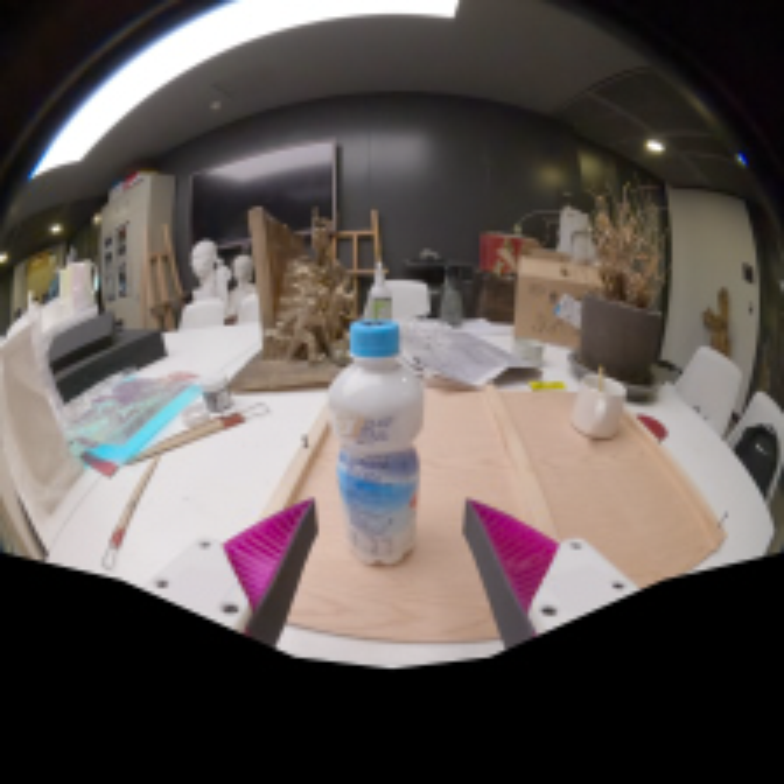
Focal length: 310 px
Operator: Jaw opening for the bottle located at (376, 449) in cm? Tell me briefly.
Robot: roughly 4.5 cm
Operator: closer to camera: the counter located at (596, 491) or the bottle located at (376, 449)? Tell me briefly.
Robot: The bottle sits closer.
